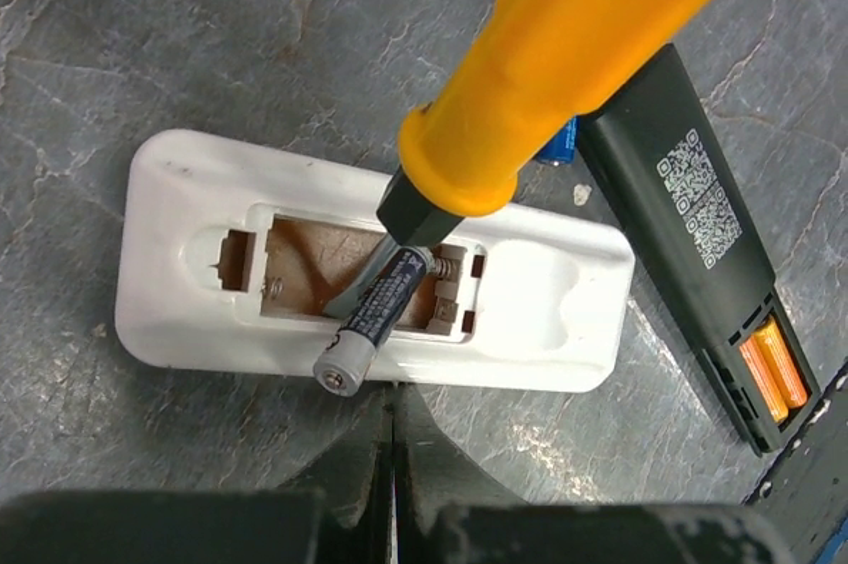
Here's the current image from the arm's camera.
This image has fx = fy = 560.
If depth keying removed only the more distant of the black remote located at (691, 224) and the orange-handled screwdriver located at (535, 81), would the orange-handled screwdriver located at (535, 81) disappear from the picture? Answer: No.
To swap the places of the orange-handled screwdriver located at (535, 81) and the black remote located at (691, 224), which way in the image must the orange-handled screwdriver located at (535, 81) move, right or left? Answer: Right.
If a robot mixed up left and right and fetched what it thought was the left one of the white remote control located at (549, 302) and the black remote located at (691, 224) in this image, which would it bring, the white remote control located at (549, 302) or the black remote located at (691, 224)? Answer: The black remote.
If a gradient fades the image to black at its bottom edge, which of the orange-handled screwdriver located at (535, 81) or the white remote control located at (549, 302) would be dimmed more? Answer: The white remote control.
